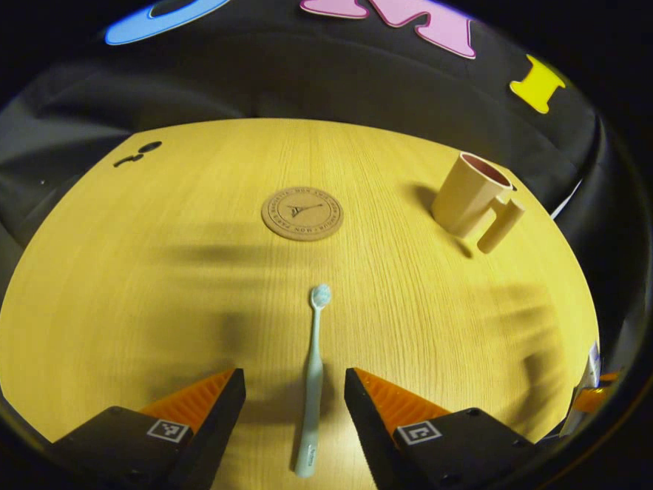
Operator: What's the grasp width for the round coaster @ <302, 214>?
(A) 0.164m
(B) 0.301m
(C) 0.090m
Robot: C
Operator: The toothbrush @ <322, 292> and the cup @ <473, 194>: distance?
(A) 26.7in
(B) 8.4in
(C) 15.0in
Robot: B
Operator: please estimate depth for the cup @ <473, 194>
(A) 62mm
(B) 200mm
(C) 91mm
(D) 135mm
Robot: B
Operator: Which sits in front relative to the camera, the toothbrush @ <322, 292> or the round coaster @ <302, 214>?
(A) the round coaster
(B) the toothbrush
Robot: B
